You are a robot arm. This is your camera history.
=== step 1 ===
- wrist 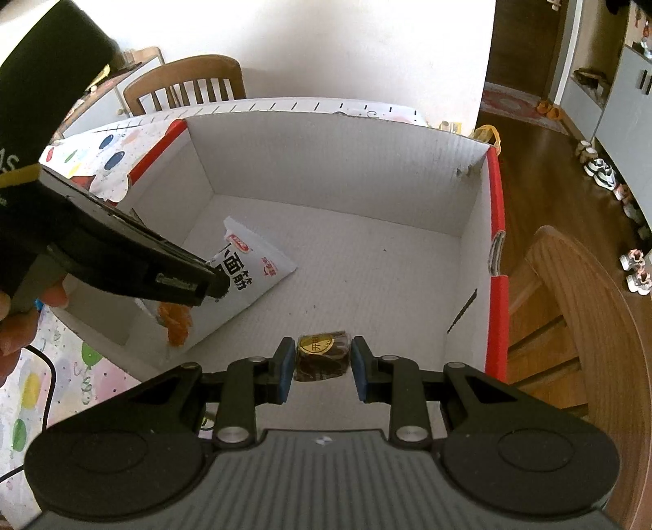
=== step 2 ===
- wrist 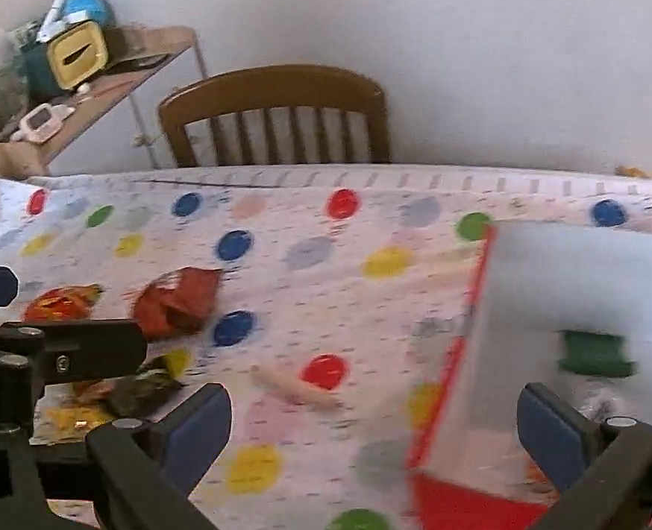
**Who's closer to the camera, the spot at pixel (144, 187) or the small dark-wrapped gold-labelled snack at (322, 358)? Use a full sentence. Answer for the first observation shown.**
Comparing the spot at pixel (144, 187) with the small dark-wrapped gold-labelled snack at (322, 358), the nearer to the camera is the small dark-wrapped gold-labelled snack at (322, 358).

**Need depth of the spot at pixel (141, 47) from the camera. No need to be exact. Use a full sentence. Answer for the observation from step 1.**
The camera sees the spot at pixel (141, 47) at a depth of 88 cm.

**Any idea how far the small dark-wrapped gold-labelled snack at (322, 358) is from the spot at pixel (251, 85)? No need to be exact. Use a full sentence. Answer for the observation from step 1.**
The 3D distance between the small dark-wrapped gold-labelled snack at (322, 358) and the spot at pixel (251, 85) comes to 124 cm.

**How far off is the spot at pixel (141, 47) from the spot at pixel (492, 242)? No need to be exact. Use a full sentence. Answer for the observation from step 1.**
Between the spot at pixel (492, 242) and the spot at pixel (141, 47), the distance is 150 cm.

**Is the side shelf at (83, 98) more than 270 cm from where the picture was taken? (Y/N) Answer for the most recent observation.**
N

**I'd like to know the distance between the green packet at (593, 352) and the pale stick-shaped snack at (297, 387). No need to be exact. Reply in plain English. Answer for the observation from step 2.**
Straight-line distance, the green packet at (593, 352) to the pale stick-shaped snack at (297, 387): 23 cm.

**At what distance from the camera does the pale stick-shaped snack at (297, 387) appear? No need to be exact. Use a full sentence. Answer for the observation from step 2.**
Along the camera's viewing axis, the pale stick-shaped snack at (297, 387) is 44 cm out.

